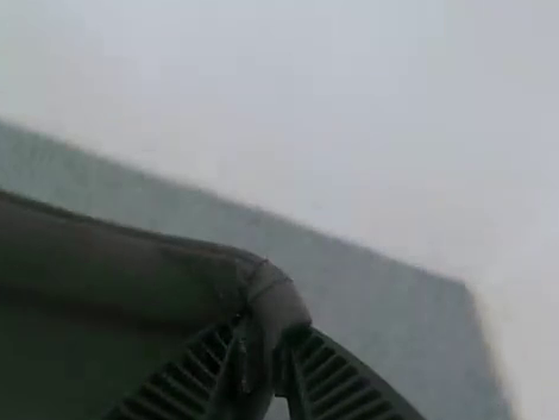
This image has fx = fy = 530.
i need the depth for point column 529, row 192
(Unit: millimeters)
614mm or so.
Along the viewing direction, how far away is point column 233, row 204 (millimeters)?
I'd estimate 628mm.
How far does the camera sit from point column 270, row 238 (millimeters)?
Maybe 615mm.
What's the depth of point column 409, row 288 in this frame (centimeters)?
Roughly 66.9cm.
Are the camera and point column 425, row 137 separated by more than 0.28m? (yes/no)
Yes
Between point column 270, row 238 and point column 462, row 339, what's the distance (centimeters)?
About 27.0cm apart.
